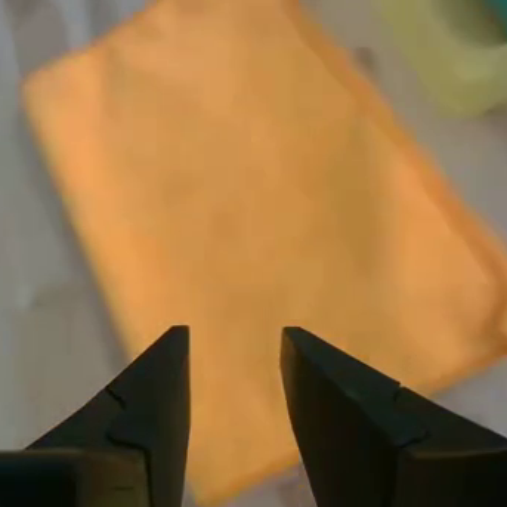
**Question:** Looking at the image, does the orange towel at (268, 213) sit to the right of the end effector? (Y/N)
**Answer:** Y

**Question:** remaining fingertip advance to the orange towel in inches? Tell me briefly.
**Answer:** 6.7 inches more.

